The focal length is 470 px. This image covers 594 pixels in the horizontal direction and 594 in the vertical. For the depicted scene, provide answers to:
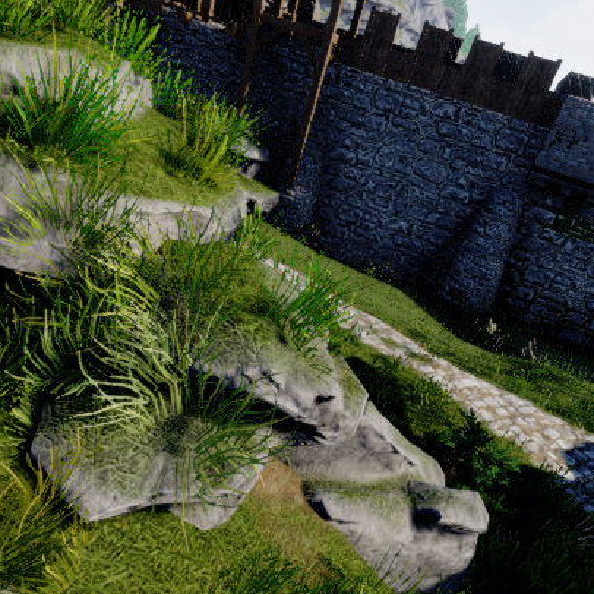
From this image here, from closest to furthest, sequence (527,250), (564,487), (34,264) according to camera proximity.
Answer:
(34,264) < (564,487) < (527,250)

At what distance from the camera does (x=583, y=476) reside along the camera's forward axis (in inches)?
370

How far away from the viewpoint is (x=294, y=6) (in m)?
20.7

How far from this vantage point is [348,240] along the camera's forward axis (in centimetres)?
2170

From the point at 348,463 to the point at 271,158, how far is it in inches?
704

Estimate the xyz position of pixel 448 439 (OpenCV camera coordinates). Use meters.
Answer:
(2.58, 2.42, 8.06)

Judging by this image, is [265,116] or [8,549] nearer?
[8,549]

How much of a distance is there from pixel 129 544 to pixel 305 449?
1.99 metres

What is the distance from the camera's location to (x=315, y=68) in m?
18.0

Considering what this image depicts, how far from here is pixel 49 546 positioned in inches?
102

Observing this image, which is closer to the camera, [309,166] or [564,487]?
[564,487]

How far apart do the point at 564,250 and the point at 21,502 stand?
20.8m

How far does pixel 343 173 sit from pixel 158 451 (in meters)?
18.9

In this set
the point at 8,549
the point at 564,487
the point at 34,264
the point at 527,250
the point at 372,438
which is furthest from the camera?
the point at 527,250

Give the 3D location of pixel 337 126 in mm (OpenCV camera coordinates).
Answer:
(1714, -7295, 19730)

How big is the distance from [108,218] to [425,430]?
24.8 feet

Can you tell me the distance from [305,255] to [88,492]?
16176 millimetres

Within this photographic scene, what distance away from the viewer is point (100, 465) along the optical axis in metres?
2.85

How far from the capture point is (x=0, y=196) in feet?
11.1

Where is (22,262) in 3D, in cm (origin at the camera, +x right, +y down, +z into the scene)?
(-200, -26, 340)

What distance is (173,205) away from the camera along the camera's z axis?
14.5 ft

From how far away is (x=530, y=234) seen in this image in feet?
63.0

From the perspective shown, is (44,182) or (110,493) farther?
(44,182)
